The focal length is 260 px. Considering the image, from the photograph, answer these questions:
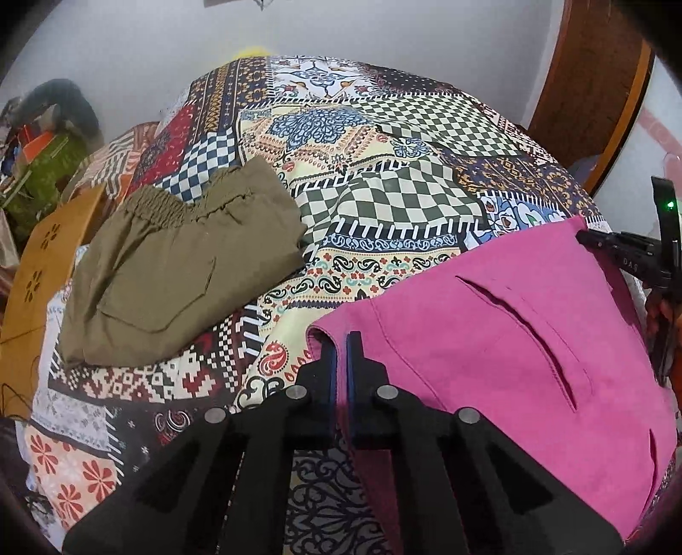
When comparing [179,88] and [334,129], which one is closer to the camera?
[334,129]

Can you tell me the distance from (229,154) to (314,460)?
0.335 metres

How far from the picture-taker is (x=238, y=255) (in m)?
0.178

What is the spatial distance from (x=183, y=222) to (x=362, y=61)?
1.392 m

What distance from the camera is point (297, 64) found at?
1.424 feet

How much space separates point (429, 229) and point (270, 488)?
0.193 meters

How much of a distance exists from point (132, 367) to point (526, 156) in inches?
22.49

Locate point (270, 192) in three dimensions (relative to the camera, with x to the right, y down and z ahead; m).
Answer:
(-0.071, -0.081, 0.243)

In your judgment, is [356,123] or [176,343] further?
[356,123]

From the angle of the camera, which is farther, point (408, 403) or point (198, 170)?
point (198, 170)

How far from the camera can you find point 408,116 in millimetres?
366

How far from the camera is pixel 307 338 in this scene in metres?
0.124

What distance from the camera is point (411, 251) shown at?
7.11 inches

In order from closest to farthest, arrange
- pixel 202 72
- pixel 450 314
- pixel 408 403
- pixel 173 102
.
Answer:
pixel 408 403, pixel 450 314, pixel 173 102, pixel 202 72

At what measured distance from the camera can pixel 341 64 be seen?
0.461m

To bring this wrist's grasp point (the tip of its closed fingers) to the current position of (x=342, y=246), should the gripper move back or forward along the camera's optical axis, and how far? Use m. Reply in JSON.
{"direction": "forward", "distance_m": 0.033}

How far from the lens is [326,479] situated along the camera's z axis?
8.9cm

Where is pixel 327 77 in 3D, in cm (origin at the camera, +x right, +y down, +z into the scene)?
(-3.0, -40.4, 42.4)

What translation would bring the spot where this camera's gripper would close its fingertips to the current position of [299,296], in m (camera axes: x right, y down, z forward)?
(-0.023, -0.023, 0.009)

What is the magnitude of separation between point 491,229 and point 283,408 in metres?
0.215

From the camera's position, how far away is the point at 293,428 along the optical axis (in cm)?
6.7

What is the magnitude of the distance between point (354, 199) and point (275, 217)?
0.060 metres

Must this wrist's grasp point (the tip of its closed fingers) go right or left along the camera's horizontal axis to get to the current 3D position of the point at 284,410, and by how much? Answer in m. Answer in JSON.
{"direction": "left", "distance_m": 0.018}

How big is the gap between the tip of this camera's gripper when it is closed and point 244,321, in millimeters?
65

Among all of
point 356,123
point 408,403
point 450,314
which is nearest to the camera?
point 408,403

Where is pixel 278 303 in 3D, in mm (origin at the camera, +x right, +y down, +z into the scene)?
(-39, 17, 156)

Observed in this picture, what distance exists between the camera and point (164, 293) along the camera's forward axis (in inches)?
6.71
